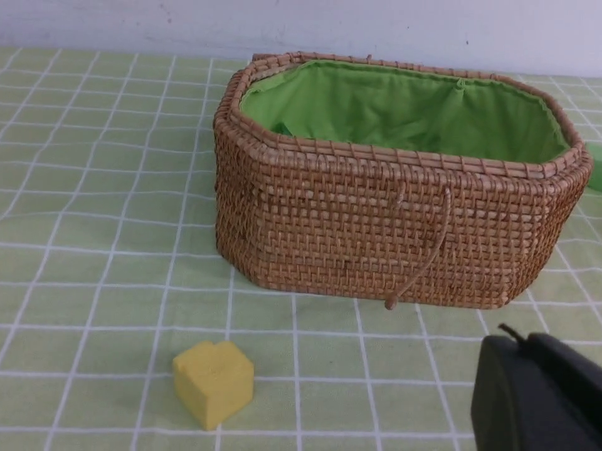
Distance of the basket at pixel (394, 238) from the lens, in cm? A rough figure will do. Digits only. 39
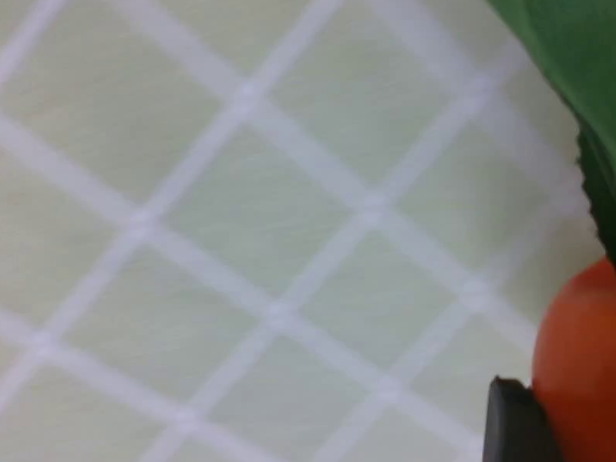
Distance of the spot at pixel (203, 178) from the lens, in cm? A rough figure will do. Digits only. 19
